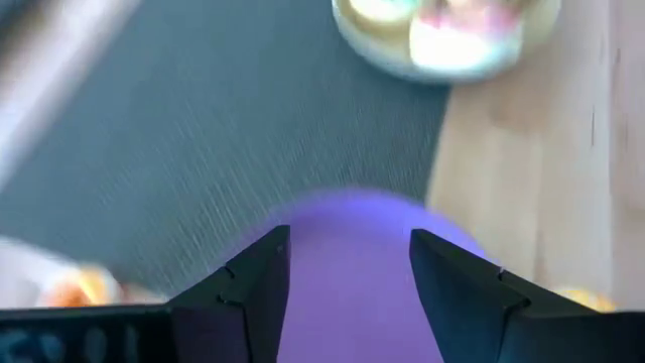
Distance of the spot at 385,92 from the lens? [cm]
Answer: 30.0 centimeters
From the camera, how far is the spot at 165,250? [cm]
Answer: 25.5 centimeters
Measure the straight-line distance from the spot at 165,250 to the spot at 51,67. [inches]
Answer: 10.3 inches
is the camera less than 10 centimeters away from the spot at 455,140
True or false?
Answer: false
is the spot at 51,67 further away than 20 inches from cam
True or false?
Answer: false
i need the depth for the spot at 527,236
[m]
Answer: 0.239 meters
